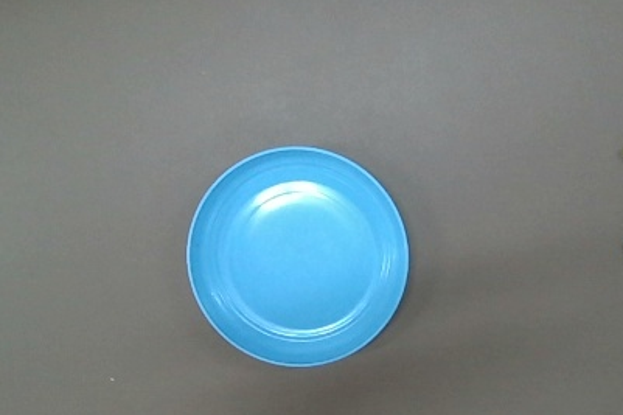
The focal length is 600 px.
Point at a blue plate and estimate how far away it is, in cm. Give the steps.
Pixel: (299, 243)
Endpoints: (188, 257), (407, 257)
Span in pixels = 407 - 188 = 219 px
Physical span ~ 19.7 cm
Distance = focal length * physical span / span in pixels = 600 * 19.7 / 219 = 54.0 cm
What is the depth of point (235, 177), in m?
0.54
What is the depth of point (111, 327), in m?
0.57
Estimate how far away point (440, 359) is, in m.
0.57
